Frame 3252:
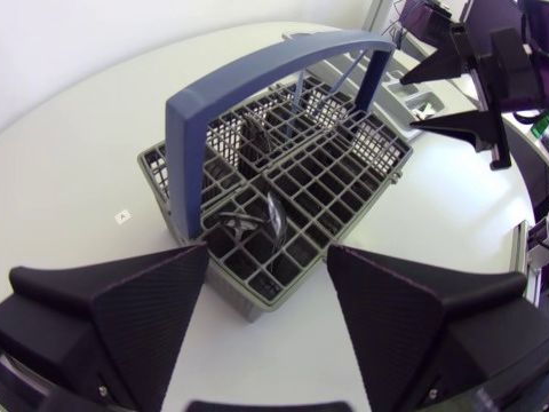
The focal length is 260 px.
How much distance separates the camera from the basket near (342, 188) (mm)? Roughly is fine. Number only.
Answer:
196
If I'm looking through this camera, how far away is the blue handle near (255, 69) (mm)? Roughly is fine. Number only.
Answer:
95
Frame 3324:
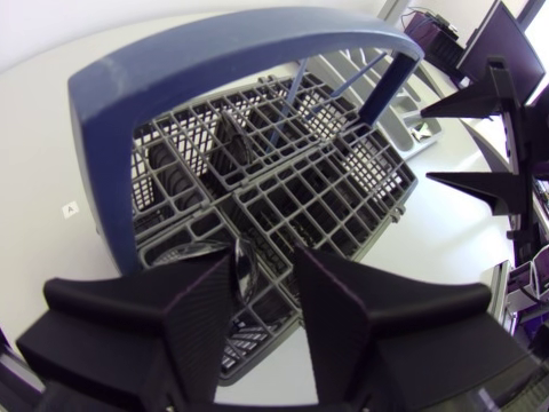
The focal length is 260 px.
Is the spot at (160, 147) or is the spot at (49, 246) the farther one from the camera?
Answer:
spot at (49, 246)
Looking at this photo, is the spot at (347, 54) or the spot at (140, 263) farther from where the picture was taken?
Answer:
spot at (347, 54)
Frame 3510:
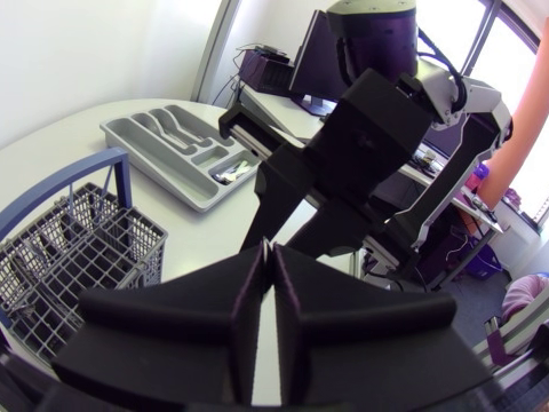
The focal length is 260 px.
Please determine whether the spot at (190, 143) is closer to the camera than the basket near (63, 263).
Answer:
Nope
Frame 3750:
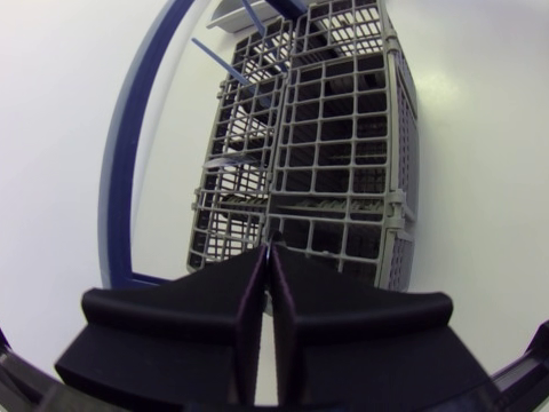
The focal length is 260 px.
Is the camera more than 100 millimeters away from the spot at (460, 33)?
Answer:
Yep
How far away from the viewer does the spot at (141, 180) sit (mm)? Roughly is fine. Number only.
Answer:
563
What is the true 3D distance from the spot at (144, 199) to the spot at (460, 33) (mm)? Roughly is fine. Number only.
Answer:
634
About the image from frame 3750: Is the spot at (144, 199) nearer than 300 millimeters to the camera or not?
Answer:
Nope
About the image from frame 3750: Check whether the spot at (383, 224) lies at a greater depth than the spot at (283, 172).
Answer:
Nope
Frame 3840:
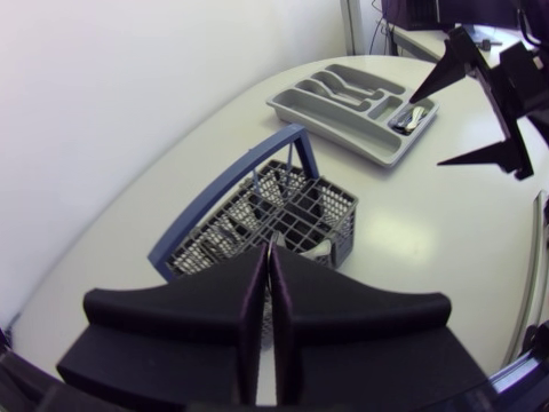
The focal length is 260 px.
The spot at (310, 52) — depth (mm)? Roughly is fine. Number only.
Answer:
1000
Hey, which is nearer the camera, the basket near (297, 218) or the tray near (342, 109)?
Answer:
basket
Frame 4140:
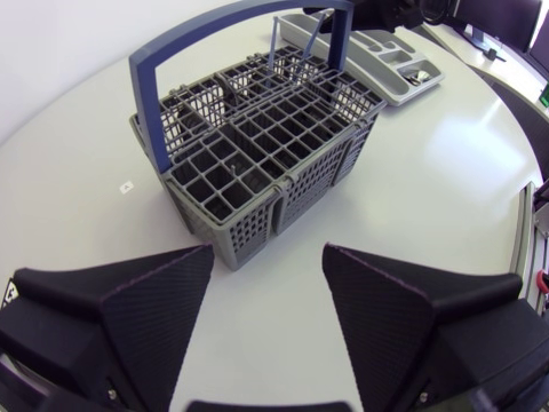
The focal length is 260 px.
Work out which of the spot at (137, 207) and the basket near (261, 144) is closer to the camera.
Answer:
basket near (261, 144)
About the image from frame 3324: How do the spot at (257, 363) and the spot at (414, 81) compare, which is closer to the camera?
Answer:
spot at (257, 363)
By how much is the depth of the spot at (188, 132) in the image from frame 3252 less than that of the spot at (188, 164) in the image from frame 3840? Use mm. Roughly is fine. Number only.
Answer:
535
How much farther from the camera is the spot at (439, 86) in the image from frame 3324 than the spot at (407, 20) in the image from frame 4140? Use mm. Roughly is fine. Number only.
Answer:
677
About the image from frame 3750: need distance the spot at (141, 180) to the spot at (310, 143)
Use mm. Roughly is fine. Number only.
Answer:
539
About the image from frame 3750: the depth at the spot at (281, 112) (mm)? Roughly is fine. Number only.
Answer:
159
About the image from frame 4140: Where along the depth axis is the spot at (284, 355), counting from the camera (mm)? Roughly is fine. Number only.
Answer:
225
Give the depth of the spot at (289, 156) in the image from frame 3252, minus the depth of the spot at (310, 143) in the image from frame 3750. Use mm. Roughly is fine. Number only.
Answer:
55
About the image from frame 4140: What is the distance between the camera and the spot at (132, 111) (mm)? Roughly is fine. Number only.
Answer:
374
